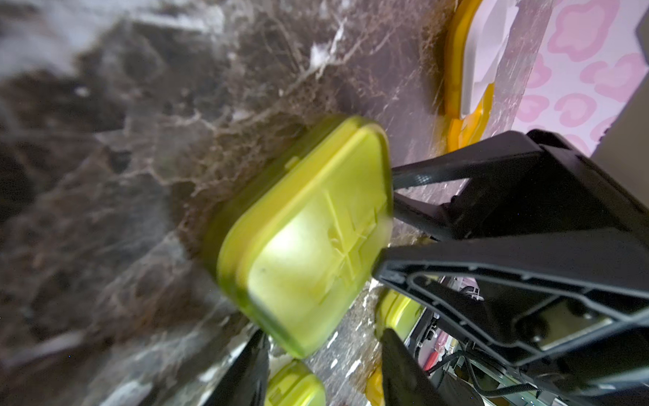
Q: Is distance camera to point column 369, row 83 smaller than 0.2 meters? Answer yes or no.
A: yes
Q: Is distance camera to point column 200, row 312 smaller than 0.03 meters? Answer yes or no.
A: no
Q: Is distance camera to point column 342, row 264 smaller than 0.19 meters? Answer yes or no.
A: yes
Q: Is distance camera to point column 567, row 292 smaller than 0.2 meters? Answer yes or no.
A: yes
